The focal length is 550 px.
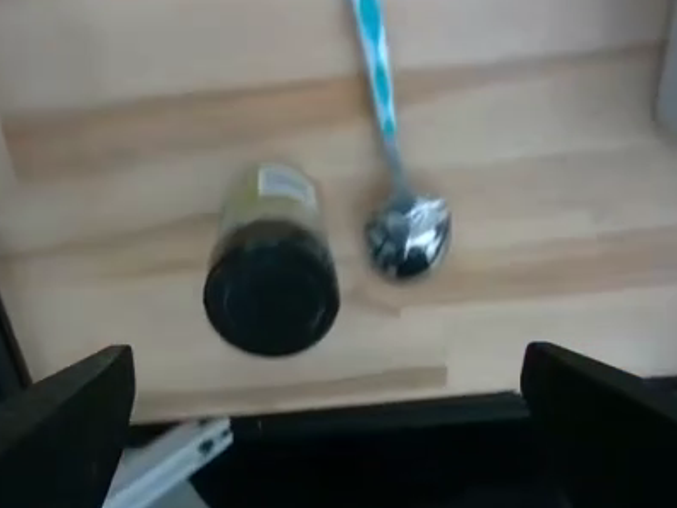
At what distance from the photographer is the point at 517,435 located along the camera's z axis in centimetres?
35.1

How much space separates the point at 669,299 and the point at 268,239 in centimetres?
25.2

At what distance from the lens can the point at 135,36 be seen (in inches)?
9.40

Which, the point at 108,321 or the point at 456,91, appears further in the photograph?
the point at 108,321

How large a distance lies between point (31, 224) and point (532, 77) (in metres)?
0.253

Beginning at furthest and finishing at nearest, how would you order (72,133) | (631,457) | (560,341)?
(560,341)
(72,133)
(631,457)

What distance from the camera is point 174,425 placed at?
1.085 feet

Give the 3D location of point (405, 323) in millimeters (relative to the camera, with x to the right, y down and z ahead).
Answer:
(36, 39, 317)

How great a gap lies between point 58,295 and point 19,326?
0.033 metres

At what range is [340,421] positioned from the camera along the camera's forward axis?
336 millimetres

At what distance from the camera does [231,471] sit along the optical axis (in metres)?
0.341

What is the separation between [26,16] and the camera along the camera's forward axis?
0.229 meters

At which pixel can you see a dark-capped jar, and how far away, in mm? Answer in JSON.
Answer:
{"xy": [273, 278], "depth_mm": 175}

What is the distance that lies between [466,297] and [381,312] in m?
0.047

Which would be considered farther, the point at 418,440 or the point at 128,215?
the point at 418,440

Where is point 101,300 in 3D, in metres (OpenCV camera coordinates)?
(-0.131, 0.026, 0.291)

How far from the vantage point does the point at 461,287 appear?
0.307 meters

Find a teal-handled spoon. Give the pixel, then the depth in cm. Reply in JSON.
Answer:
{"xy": [406, 236], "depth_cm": 28.3}

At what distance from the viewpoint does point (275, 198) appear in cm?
21.3
